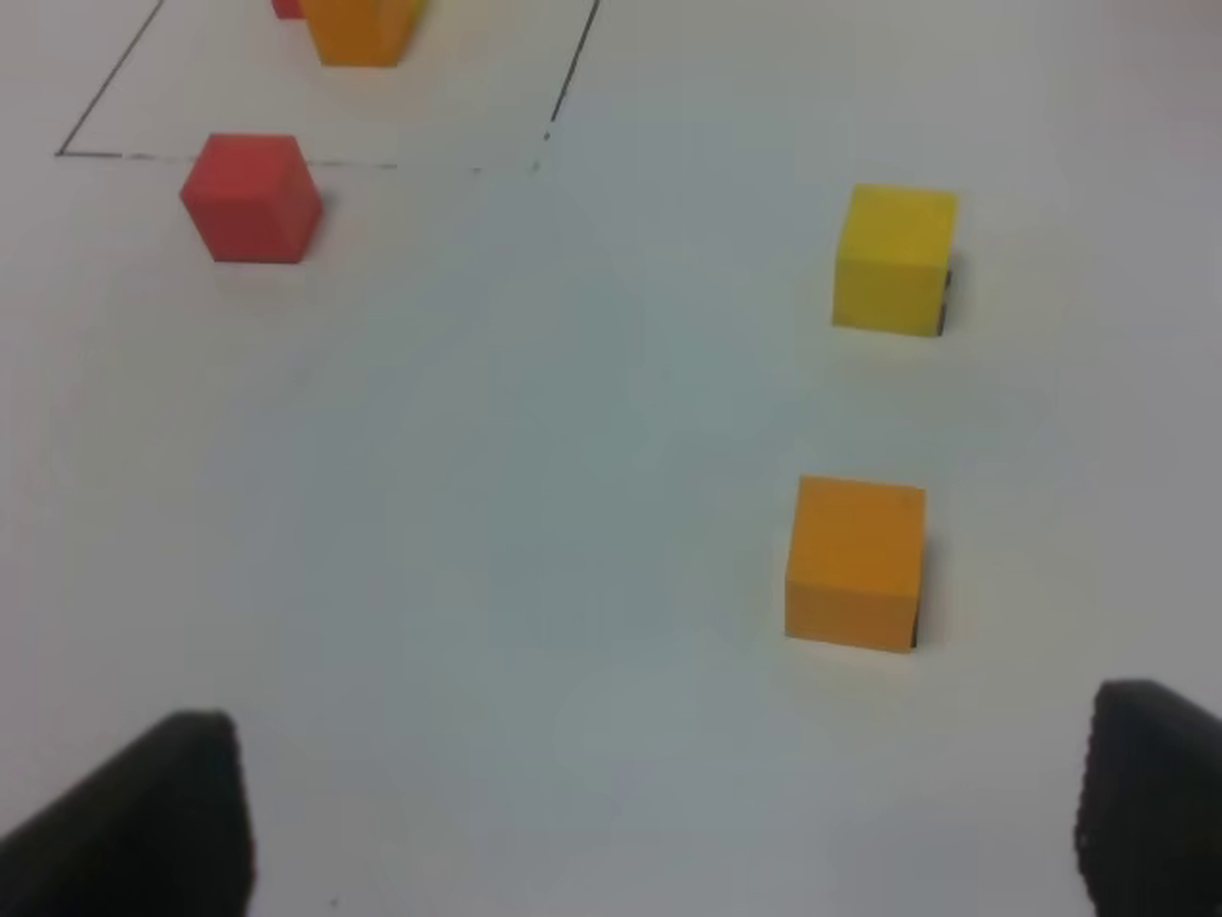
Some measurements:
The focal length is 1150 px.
With image rows numbered from the top starting at zero, is the row number of the matte yellow cube at pixel (892, 258) larger than that of the matte orange cube at pixel (860, 533)?
Answer: no
If this image were split down the middle into two tiles, which tile would lack the matte orange cube at pixel (860, 533), right or left?
Answer: left
Would it be false to say the matte yellow cube at pixel (892, 258) is to the left of the red cube at pixel (252, 199) from the camera's view?
Answer: yes
Someone told to hand over the right one of the red cube at pixel (252, 199) and the matte orange cube at pixel (860, 533), as seen in this photo, gives the red cube at pixel (252, 199). Was that wrong?
Answer: yes
